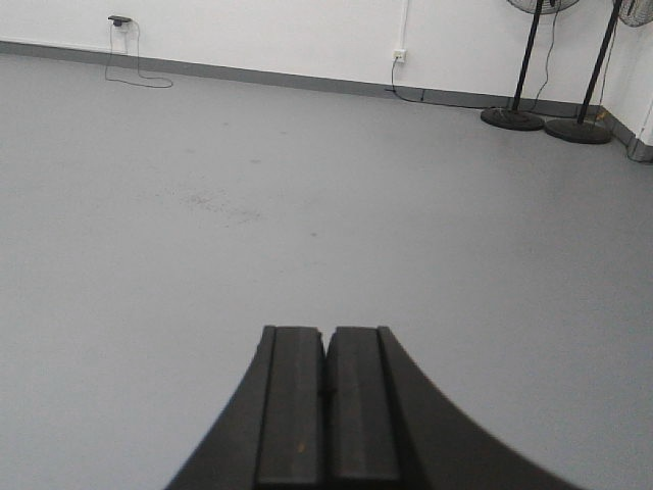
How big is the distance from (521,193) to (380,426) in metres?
2.38

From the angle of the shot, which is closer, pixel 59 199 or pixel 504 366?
pixel 504 366

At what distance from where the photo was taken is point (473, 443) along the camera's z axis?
9.5cm

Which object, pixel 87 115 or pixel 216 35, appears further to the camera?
pixel 216 35

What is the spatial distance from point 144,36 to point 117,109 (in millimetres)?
1017

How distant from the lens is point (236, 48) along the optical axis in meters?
3.66

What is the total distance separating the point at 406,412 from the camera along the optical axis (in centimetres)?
10.4

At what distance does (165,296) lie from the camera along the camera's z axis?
153.7 cm

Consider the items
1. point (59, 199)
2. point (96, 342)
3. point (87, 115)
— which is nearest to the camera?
point (96, 342)

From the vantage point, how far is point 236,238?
1.85 metres

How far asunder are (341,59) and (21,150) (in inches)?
81.57

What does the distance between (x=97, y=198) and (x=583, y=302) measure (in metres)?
1.84

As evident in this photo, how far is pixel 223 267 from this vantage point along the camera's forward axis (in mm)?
1684

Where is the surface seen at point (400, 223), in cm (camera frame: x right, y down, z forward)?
(30.3, -1.9, 201.4)

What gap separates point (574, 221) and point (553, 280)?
507 millimetres

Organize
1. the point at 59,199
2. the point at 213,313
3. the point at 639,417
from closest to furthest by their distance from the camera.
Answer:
the point at 639,417 → the point at 213,313 → the point at 59,199

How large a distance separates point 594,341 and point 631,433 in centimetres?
31.9

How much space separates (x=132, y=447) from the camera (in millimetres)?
1092

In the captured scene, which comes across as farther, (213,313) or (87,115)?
(87,115)

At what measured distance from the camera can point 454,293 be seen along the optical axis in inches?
63.78

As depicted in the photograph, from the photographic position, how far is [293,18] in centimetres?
348.4

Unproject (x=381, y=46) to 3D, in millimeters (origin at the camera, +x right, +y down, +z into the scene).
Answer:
(385, -1233, 3444)

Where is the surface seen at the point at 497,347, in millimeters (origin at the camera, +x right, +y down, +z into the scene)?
(480, 333, 1407)
